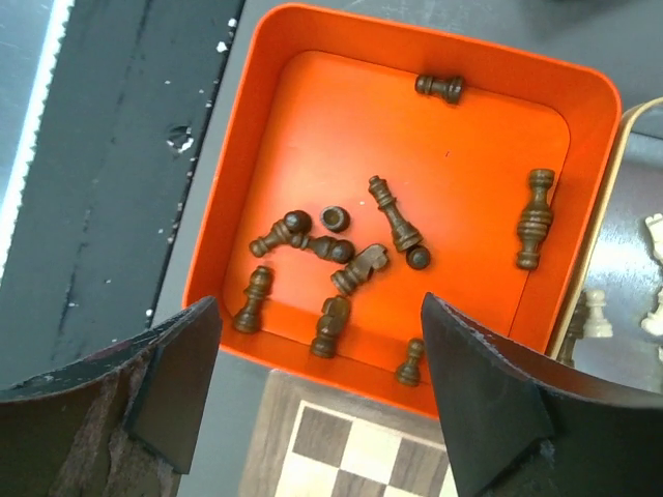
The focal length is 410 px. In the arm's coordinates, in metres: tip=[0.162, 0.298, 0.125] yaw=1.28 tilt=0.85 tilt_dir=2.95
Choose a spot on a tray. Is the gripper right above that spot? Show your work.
Tray: at (223, 197)
Spot straight below the gripper: (340, 280)
Gap right in the picture ≈ -0.064 m
Gap up in the picture ≈ 0.048 m
Picture right, in the arm's axes = (cos(yaw), sin(yaw)) = (cos(1.28), sin(1.28)) = (0.287, 0.958)
Picture up, in the arm's axes = (-sin(yaw), cos(yaw)) = (-0.958, 0.287)
Move = gap right * picture right + gap up * picture up = -0.064 * (0.287, 0.958) + 0.048 * (-0.958, 0.287) = (-0.064, -0.048) m
Goal = tip + move = (0.162, 0.298) + (-0.064, -0.048) = (0.098, 0.250) m
Length of the move = sqrt((-0.064)^2 + (-0.048)^2) = 0.080 m
Lined up (within 0.02 m)? 0.080 >= 0.02, so no
